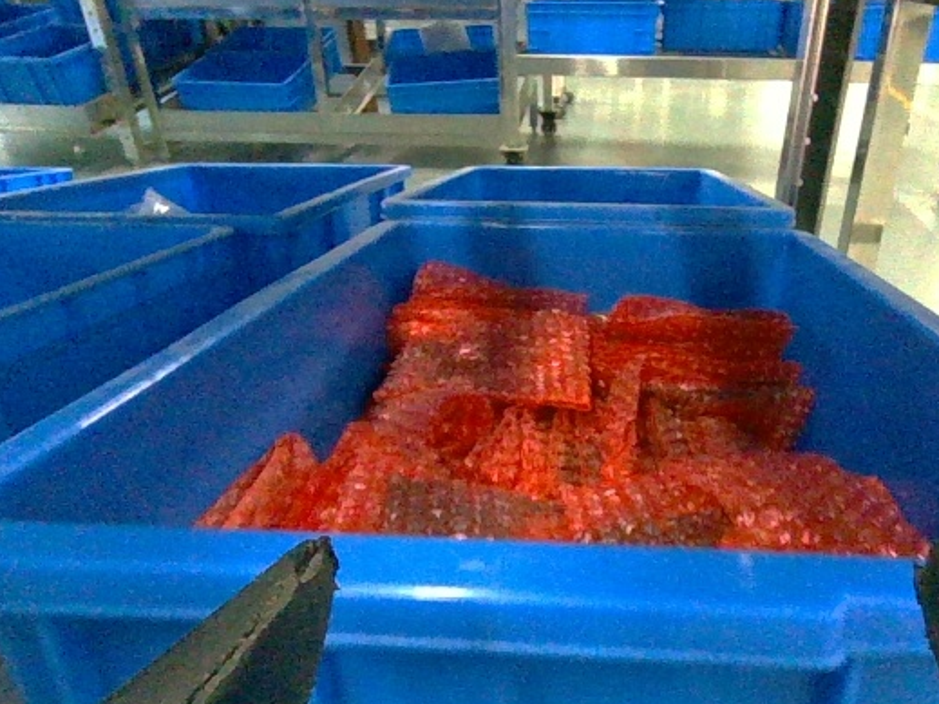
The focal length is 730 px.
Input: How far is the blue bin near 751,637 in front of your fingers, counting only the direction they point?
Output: 36 mm
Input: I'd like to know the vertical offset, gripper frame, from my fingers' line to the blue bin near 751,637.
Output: down 55 mm
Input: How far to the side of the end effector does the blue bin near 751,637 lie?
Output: right 33 mm
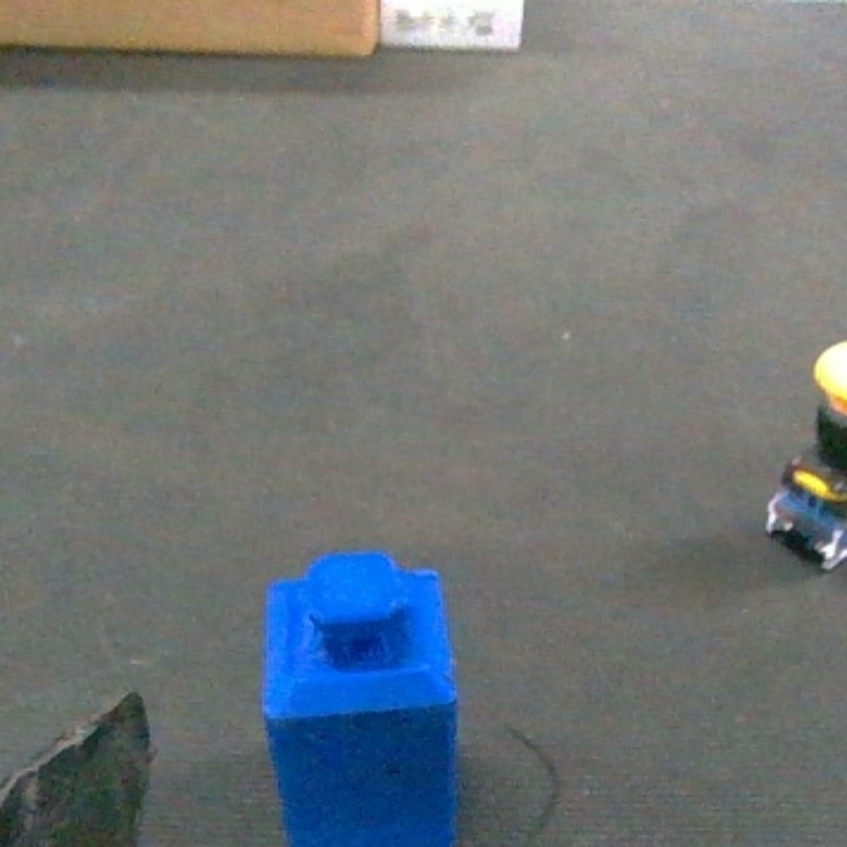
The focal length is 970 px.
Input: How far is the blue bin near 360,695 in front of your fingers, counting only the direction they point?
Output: 101 mm
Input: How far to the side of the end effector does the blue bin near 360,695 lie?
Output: left 31 mm
